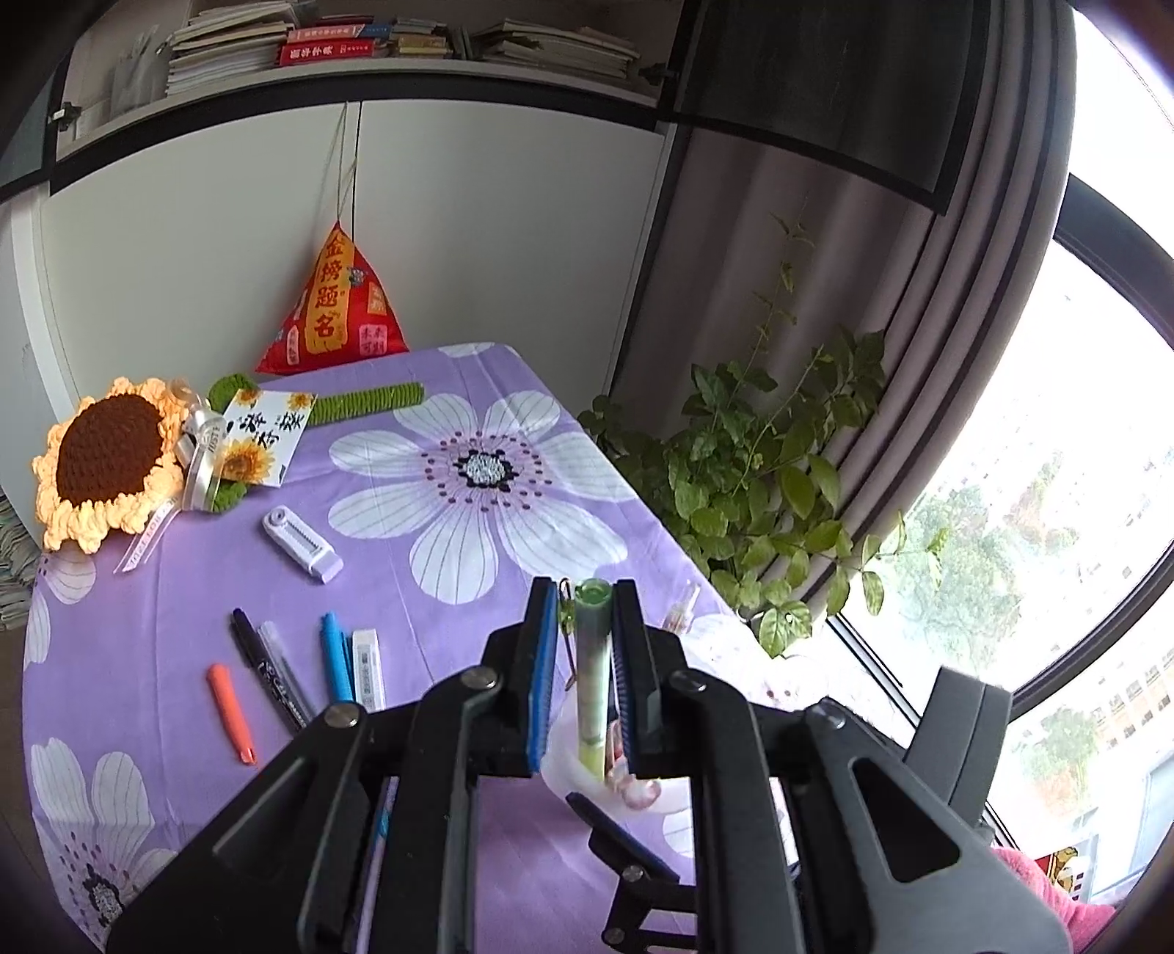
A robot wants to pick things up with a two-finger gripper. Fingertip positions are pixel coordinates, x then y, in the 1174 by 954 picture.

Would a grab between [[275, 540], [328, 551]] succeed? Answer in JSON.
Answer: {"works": false, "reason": "too_narrow"}

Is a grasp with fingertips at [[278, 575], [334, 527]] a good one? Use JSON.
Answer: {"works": true}

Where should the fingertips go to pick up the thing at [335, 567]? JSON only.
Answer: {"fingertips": [[278, 566], [323, 526]]}

